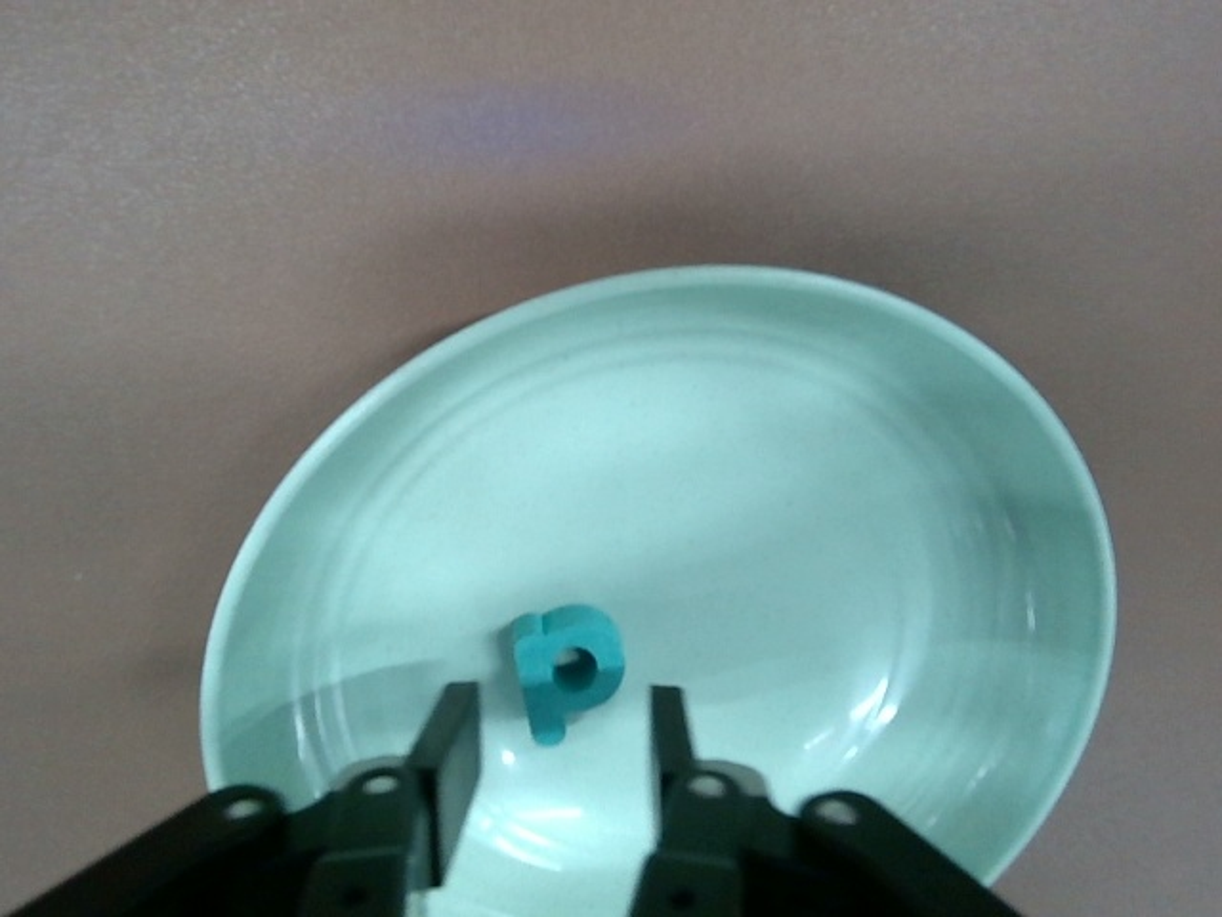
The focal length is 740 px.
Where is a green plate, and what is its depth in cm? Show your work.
Location: (764, 440)
Endpoints: (210, 632), (1111, 549)
Size in pixels = √((1111 − 210)² + (632 − 549)²) = 905 px
Real size ≈ 18.3 cm
Distance from the camera = focal length × real size / size in pixels = 740 × 18.3 / 905 = 15.0 cm
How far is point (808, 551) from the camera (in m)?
0.17
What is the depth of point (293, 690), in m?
0.15
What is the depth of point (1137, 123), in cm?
15.7
